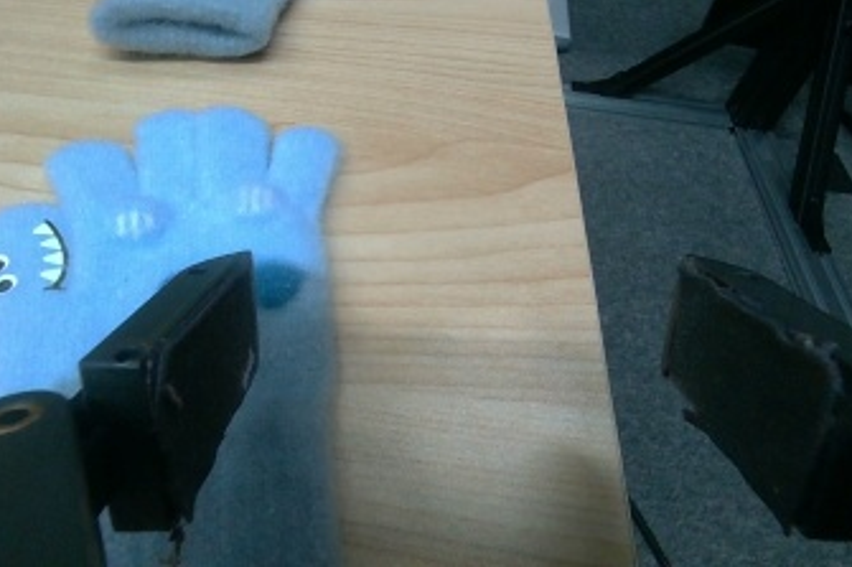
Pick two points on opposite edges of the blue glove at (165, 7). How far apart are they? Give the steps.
Real size ≈ 5.9 cm
Endpoints: (95, 7), (281, 7)
Apparent size = 281 - 95 = 186 px
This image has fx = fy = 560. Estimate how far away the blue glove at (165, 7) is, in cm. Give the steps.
Depth = focal length · real size / apparent size = 560 · 5.9 / 186 = 17.8 cm
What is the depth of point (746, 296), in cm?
7.7
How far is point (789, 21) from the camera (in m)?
1.076
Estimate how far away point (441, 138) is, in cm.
17.5
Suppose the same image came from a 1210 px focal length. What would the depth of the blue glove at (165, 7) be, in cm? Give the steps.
Depth = focal length · real size / apparent size = 1210 · 5.9 / 186 = 38.4 cm
